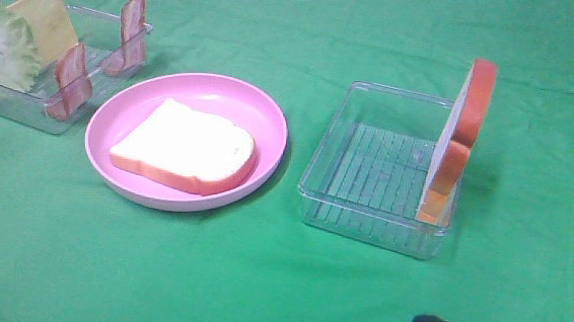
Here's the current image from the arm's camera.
1. To reach the cheese slice at (48, 19) from the image centre, should the gripper move towards or away from the image's left edge?
Towards
2. Were this image turned on its side counterclockwise, would the bread slice at (192, 151) be shown above or below the cheese slice at (48, 19)?
Above
3. If the bread slice at (192, 151) were pushed directly away from the centre of the photo, which way would it move in the image, left or right?
Left
